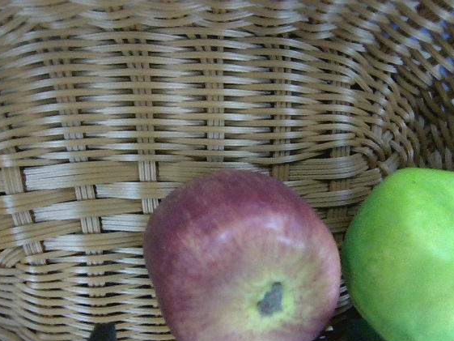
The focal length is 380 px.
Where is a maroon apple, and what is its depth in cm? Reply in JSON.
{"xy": [243, 257], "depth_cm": 12.9}
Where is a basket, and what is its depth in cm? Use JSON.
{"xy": [82, 107], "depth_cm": 17.6}
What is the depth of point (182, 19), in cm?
17.4
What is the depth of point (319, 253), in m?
0.134
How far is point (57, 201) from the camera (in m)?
0.187
